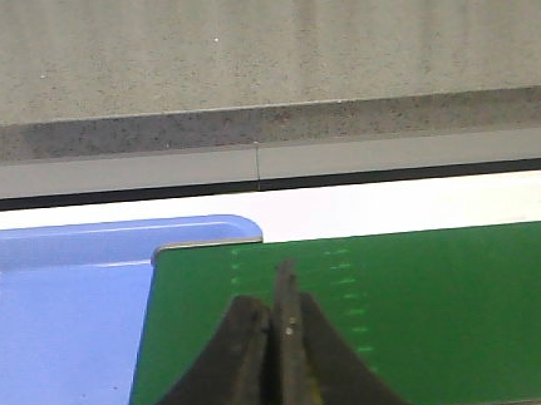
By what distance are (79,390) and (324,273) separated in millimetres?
186

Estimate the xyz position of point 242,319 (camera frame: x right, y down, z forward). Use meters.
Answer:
(-0.005, 0.020, 0.105)

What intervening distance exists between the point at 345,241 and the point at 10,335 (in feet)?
0.872

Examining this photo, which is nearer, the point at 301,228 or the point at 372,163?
the point at 301,228

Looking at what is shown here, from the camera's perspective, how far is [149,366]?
0.354 meters

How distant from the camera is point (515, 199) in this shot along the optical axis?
1.902 ft

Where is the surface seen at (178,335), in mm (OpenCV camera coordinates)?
(-55, 80, 372)

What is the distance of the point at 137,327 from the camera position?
0.472m

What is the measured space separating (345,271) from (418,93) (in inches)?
9.35

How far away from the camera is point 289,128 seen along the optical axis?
1.930 ft

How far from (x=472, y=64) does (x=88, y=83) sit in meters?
0.393

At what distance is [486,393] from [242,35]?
0.533 meters

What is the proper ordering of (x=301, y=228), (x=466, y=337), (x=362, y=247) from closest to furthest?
(x=466, y=337)
(x=362, y=247)
(x=301, y=228)

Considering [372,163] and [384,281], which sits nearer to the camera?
[384,281]

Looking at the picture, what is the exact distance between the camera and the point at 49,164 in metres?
0.605

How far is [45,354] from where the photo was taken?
1.500ft

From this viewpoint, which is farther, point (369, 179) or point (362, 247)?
point (369, 179)

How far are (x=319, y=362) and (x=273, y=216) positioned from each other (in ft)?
1.656

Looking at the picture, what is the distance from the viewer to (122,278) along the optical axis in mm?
521

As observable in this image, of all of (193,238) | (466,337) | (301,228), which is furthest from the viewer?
(301,228)

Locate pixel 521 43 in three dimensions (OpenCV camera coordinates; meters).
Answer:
(0.264, -0.168, 0.649)

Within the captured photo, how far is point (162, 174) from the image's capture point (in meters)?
0.620

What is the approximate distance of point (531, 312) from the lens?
0.368 m
